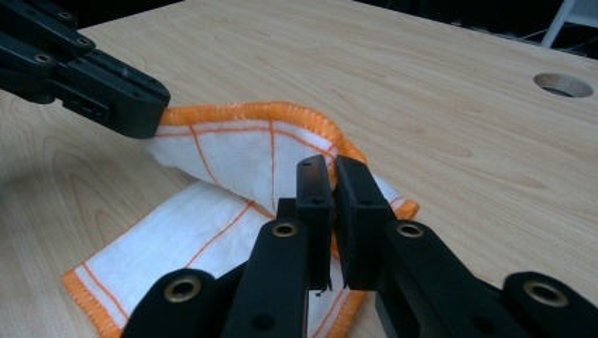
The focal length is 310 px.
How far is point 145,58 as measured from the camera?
14.78 inches

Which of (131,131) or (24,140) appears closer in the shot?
(131,131)

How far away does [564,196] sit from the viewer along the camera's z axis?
8.07 inches

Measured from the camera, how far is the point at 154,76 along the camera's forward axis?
34.1 centimetres

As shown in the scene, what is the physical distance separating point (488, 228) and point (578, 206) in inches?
2.68

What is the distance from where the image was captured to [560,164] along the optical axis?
0.23m

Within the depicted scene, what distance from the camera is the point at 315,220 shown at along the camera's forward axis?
0.243ft

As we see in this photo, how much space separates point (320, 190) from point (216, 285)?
3.5 centimetres

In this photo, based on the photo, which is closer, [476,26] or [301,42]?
[301,42]

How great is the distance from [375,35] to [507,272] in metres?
0.34

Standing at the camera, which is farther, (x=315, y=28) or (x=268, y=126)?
(x=315, y=28)

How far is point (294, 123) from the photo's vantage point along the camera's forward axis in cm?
10.5

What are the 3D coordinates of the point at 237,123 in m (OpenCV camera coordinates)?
(-0.026, -0.019, 0.131)

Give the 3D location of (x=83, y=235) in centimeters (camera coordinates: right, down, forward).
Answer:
(-13.4, 4.2, 19.0)

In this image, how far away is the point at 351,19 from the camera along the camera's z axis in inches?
17.93

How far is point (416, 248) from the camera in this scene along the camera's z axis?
63mm

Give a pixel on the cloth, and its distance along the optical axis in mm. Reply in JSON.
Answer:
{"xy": [233, 159], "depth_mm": 152}

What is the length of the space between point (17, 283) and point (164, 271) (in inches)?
3.19
